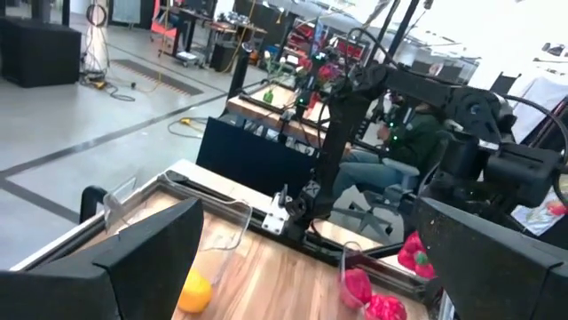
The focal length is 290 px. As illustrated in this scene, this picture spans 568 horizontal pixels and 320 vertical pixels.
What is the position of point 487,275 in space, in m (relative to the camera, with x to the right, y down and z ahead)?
(0.052, 0.029, 0.074)

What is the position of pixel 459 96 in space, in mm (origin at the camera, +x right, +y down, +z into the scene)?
(260, -99, 427)

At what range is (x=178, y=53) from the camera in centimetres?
539.1

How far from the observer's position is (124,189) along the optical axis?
1.922 ft

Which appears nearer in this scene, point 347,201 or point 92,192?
point 92,192

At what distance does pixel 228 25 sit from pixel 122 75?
200.2 cm

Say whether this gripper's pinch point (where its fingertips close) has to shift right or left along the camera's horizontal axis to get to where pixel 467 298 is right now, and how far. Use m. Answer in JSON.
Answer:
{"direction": "right", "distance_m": 0.042}

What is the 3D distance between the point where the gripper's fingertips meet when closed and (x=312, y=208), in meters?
0.57

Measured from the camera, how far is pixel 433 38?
180.69 inches

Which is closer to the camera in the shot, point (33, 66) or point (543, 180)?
point (543, 180)

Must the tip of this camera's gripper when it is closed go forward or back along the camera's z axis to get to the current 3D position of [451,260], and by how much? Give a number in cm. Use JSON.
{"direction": "back", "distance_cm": 2.3}

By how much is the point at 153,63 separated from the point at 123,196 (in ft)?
17.12

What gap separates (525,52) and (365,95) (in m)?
4.66

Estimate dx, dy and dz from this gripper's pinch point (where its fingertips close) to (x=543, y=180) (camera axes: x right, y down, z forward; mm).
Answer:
(308, 4, 241)

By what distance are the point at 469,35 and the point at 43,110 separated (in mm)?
5487

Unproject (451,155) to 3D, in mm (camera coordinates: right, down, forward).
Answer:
(251, -11, 433)

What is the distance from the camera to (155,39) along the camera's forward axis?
579.2cm

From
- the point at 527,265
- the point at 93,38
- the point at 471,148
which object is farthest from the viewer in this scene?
the point at 93,38

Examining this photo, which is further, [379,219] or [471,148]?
[379,219]

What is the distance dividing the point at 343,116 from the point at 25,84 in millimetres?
3495

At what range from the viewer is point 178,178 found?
30.94 inches

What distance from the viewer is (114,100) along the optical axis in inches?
126.68

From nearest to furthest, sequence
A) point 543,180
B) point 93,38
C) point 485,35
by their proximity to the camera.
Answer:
point 543,180, point 93,38, point 485,35

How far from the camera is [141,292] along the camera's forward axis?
70 mm

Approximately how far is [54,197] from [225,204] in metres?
1.61

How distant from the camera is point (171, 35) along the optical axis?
5.45 meters

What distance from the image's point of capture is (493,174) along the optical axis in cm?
39.2
